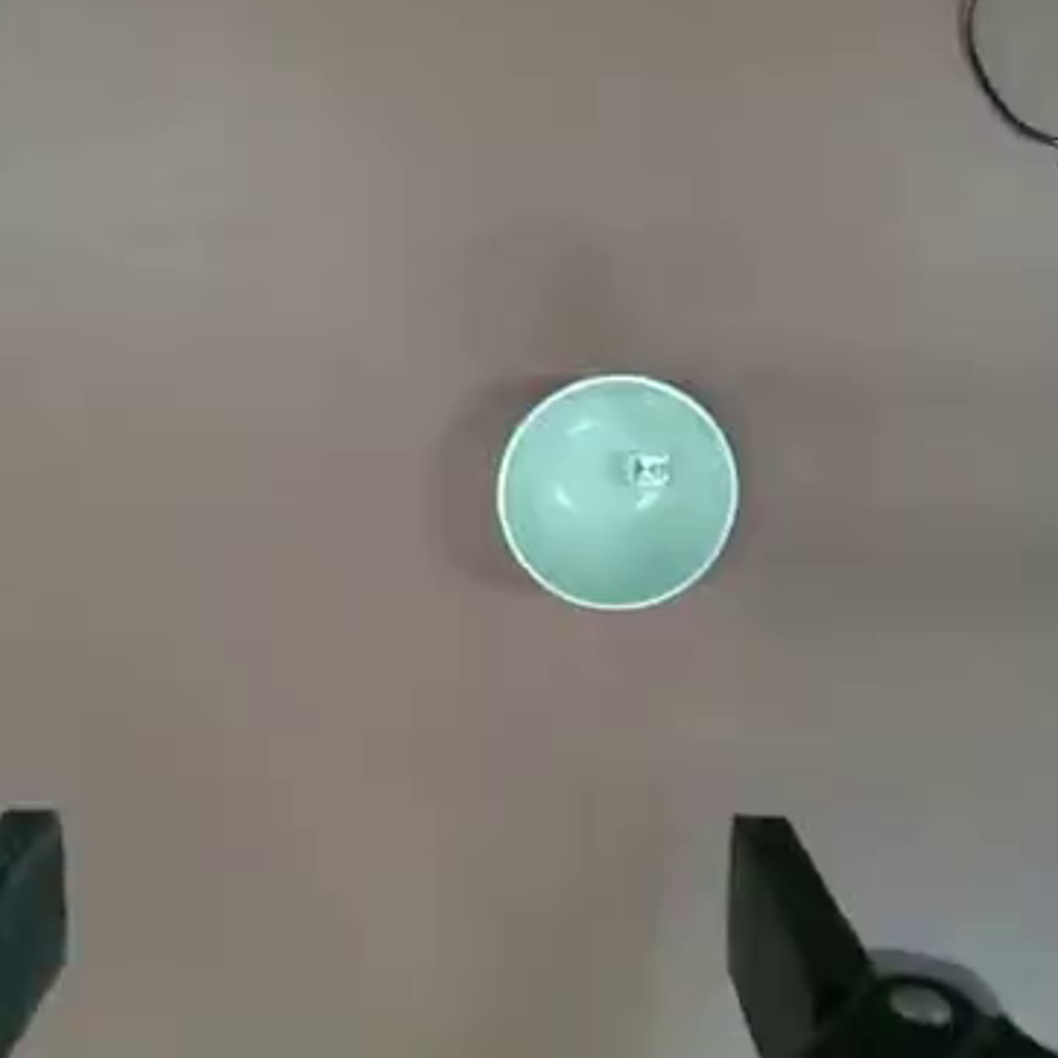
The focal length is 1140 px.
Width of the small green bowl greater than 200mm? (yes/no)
no
